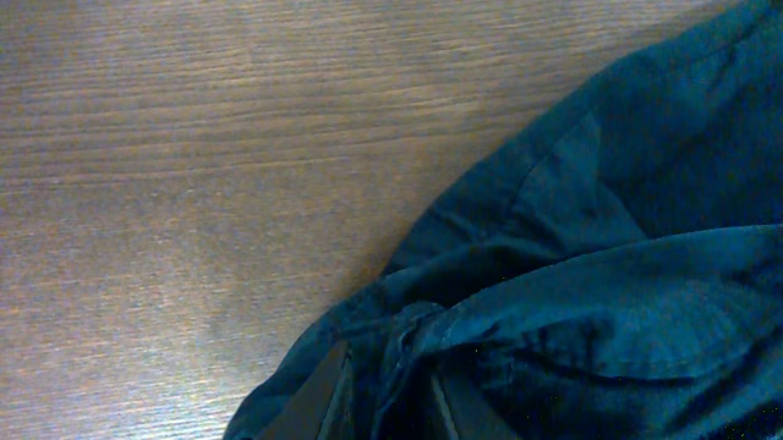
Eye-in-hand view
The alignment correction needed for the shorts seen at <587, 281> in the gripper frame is 84 millimeters to the right and 25 millimeters down.
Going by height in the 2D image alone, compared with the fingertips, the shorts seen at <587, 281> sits higher.
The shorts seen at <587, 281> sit 111 millimeters from the gripper's fingertips.
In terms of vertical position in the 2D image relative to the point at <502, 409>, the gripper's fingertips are further up.
